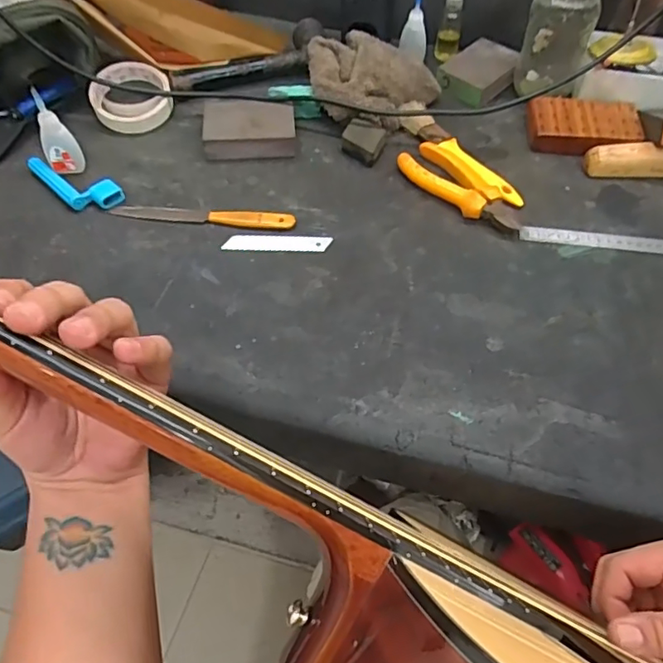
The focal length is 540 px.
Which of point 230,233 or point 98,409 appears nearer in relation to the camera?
point 98,409

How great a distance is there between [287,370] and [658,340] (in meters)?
0.324

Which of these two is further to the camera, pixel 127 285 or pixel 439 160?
pixel 439 160

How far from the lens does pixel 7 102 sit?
23.81 inches

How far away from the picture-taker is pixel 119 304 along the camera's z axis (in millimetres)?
304

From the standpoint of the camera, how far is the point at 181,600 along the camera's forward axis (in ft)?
3.444

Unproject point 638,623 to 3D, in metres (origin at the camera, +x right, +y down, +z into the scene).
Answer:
(0.183, 0.174, 0.310)

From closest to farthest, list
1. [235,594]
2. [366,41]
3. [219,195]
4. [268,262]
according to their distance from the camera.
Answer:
[268,262] → [219,195] → [366,41] → [235,594]

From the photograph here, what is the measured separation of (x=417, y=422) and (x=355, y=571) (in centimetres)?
16.7

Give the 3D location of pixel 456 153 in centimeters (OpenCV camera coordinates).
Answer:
(13.7, -19.4, 59.7)

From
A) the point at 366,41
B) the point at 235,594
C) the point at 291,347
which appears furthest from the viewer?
the point at 235,594

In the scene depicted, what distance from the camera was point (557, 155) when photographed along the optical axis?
610mm

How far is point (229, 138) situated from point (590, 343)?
416mm

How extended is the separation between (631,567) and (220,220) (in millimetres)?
456

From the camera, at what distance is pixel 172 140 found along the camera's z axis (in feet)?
2.062

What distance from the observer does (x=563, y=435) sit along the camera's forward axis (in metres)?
0.414

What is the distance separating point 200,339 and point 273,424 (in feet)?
0.343

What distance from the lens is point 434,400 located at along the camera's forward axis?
435 mm

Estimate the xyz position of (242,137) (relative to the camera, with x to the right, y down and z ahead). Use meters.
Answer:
(-0.094, -0.206, 0.591)

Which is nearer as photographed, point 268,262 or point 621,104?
point 268,262

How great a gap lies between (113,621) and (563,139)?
0.619 m

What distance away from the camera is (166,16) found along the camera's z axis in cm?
66.9

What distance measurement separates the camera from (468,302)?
49.3 centimetres
